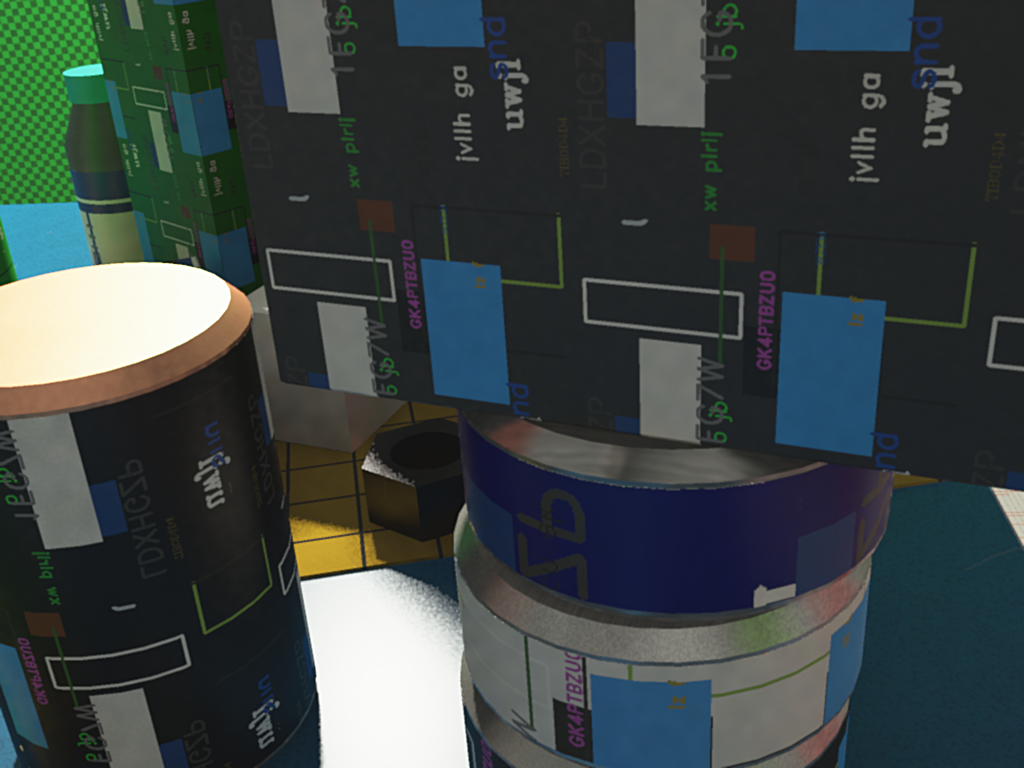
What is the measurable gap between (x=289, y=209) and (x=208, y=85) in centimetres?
29.8

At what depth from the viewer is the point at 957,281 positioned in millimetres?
154

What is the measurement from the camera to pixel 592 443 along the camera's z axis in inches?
7.29

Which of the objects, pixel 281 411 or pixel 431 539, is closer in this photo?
pixel 431 539

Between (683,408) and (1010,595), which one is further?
(1010,595)

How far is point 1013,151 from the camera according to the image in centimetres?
14.4

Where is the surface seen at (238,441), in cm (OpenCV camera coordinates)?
(-5.8, 1.2, 23.5)

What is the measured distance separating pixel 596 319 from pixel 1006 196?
0.205 ft

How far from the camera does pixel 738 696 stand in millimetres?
198

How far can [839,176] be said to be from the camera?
154 mm

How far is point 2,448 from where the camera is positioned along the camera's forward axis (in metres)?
0.209

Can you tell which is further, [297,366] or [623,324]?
[297,366]

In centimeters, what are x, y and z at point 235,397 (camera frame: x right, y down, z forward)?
(-5.8, 0.3, 23.2)

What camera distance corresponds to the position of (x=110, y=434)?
0.212m

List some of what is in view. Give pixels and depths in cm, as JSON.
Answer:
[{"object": "nut", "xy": [411, 491], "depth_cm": 33.8}]

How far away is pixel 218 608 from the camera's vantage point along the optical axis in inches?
9.44

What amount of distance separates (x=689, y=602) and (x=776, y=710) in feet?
0.103

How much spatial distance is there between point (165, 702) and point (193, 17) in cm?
30.6
